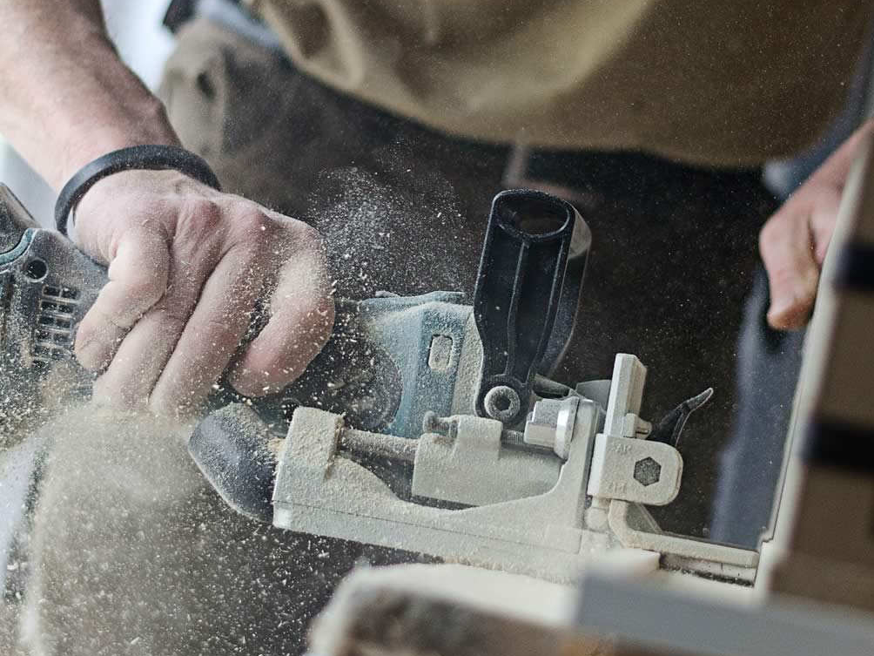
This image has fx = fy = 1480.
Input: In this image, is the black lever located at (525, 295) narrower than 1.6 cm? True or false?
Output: False.
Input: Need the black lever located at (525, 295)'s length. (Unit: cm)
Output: 8.8
